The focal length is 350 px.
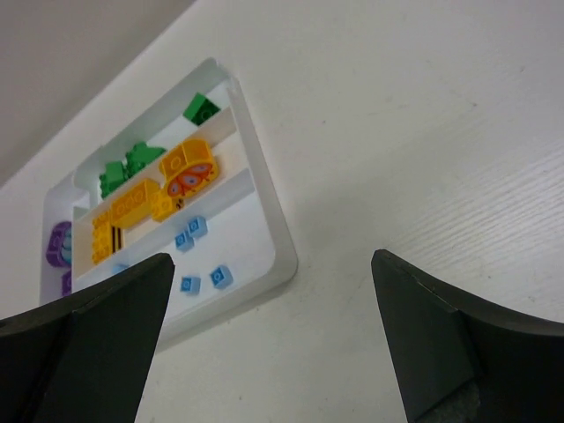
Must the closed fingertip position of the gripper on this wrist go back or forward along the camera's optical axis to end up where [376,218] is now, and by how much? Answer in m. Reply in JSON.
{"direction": "forward", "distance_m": 0.123}

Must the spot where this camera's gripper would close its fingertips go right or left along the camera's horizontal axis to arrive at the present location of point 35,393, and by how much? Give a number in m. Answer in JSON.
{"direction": "left", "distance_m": 0.044}

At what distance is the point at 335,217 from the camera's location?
0.953ft

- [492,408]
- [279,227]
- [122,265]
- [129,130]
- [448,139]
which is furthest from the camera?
[129,130]

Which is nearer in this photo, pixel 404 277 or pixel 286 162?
pixel 404 277

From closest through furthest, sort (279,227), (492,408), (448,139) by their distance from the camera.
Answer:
(492,408), (448,139), (279,227)

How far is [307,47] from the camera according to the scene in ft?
1.190

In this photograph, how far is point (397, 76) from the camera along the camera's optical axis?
0.981ft

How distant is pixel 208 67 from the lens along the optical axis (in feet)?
1.290

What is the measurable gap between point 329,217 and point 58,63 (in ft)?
1.754

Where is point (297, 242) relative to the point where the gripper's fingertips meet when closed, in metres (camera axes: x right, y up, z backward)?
(0.017, -0.006, -0.153)

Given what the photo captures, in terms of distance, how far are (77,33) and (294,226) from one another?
0.482 m

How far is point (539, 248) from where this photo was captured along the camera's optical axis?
0.696ft

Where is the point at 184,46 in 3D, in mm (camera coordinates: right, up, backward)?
(-140, 236, -487)

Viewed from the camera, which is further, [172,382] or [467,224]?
[172,382]

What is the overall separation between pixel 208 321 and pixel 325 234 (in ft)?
0.461

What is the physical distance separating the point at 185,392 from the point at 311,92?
1.017ft

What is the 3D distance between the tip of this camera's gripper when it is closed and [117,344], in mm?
67

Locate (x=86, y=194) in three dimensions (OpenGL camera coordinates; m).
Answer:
(-0.288, 0.029, -0.506)

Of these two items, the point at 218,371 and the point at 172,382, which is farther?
the point at 172,382

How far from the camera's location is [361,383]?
9.60 inches

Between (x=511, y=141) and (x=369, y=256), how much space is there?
127 millimetres

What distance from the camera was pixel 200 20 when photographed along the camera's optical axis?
1.592 feet

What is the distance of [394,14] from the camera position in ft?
1.045

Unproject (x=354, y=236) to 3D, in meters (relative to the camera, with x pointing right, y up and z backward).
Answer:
(0.056, -0.018, -0.277)

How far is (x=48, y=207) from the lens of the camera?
0.486 meters

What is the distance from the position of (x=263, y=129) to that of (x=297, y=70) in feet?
0.236
